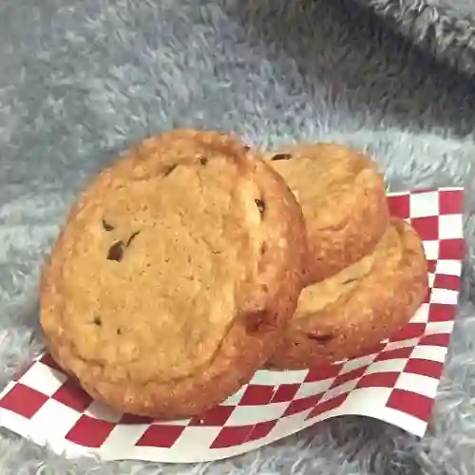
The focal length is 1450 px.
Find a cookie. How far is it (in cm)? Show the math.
Pixel: (175, 275)
Opposite edges: (104, 400), (246, 146)
Size in the image = √((246 − 104)² + (400 − 146)²) = 291 px
Real size ≈ 7.7 cm
Distance from the camera = focal length × real size ÷ size in the image = 1450 × 7.7 ÷ 291 = 38.4 cm
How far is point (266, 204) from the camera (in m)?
0.377
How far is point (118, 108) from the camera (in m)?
0.495
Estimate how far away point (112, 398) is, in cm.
38.1
